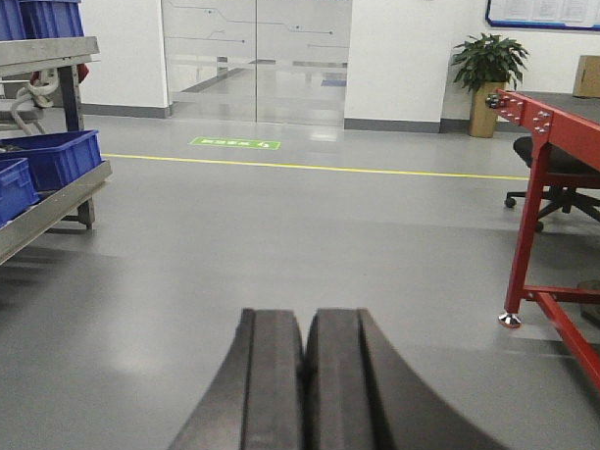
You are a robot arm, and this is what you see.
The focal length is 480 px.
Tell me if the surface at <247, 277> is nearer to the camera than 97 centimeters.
no
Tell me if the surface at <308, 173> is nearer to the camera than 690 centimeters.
yes
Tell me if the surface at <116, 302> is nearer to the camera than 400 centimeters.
yes
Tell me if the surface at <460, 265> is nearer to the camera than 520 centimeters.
yes
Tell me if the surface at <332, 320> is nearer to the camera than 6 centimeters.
no
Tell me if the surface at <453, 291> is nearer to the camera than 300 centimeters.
yes
